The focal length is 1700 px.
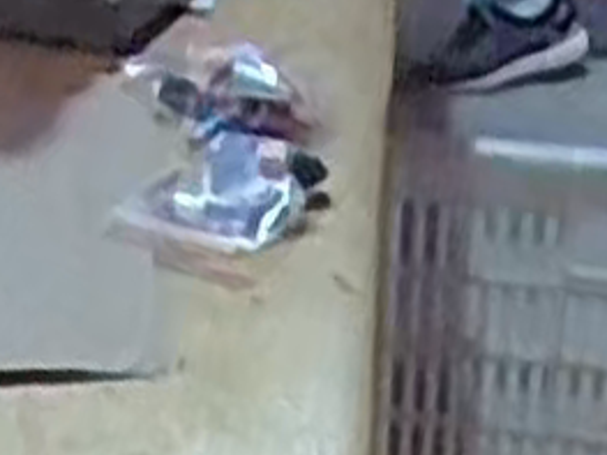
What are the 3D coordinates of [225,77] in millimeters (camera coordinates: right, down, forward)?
(-32, -62, 697)

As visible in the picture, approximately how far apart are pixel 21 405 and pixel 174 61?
24.2 centimetres

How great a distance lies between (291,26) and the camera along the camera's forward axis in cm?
77.3

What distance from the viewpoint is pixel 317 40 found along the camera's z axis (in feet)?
2.496

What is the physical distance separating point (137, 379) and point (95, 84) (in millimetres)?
223

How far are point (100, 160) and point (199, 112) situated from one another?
2.15 inches

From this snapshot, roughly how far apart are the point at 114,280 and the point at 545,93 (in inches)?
82.28

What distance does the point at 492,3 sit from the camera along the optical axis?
2.407 metres

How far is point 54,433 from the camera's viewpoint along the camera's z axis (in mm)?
501

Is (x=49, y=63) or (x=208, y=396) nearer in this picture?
(x=208, y=396)

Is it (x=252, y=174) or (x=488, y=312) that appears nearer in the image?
(x=252, y=174)

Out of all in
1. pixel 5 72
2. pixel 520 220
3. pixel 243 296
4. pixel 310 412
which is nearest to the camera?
pixel 310 412

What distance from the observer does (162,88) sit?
694mm

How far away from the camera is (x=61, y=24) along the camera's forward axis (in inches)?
29.36

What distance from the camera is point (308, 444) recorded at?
49.8 centimetres

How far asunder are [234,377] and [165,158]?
0.140 metres

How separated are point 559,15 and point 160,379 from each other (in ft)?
6.623

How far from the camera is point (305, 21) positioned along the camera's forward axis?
0.779 metres

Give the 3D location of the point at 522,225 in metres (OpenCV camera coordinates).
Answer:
(0.115, -0.001, 0.904)

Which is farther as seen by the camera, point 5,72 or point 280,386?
point 5,72

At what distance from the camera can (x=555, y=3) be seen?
244.5 centimetres

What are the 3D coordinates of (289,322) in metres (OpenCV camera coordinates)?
(-0.005, 0.031, 0.558)

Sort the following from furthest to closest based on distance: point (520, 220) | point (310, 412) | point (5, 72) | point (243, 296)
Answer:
point (520, 220) → point (5, 72) → point (243, 296) → point (310, 412)
